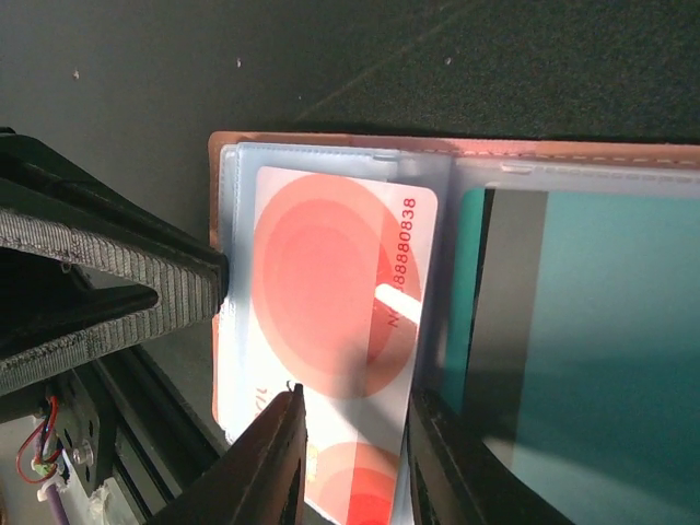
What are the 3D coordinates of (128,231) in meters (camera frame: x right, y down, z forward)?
(-0.057, -0.009, 0.111)

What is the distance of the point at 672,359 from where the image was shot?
0.06 metres

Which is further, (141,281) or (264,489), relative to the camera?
(141,281)

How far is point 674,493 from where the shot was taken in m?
0.06

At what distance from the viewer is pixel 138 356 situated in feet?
0.73

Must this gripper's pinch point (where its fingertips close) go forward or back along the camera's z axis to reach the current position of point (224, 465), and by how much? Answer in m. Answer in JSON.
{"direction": "back", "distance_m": 0.034}

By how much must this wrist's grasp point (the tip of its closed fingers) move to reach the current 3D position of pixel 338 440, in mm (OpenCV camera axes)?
(-5, 10, 10)

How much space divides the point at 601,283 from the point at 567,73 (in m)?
0.04

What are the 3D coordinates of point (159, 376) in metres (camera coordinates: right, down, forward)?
(-0.089, 0.054, 0.202)

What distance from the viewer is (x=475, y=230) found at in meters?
0.08

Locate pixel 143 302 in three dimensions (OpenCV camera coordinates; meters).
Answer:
(-0.057, 0.011, 0.119)

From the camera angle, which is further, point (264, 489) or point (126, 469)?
point (126, 469)

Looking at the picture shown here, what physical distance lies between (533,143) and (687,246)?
30 mm

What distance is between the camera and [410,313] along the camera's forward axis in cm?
8.7

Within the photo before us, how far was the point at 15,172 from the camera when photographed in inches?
4.63

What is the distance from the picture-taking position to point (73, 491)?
11.60 inches

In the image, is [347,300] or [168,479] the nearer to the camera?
[347,300]

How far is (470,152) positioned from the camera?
0.282 feet

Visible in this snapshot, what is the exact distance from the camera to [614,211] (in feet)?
0.22

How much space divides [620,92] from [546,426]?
5.8 cm

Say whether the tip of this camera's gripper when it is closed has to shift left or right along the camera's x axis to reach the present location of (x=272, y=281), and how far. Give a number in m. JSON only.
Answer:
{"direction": "left", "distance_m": 0.022}

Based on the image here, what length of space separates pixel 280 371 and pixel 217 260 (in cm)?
3.7

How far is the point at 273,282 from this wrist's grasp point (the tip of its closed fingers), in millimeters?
40

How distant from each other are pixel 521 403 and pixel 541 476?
1.3 cm

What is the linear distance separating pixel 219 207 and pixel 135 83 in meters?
0.10

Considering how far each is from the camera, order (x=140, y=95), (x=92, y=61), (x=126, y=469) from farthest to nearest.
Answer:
(x=126, y=469) → (x=92, y=61) → (x=140, y=95)

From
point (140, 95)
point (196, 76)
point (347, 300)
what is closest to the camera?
point (347, 300)
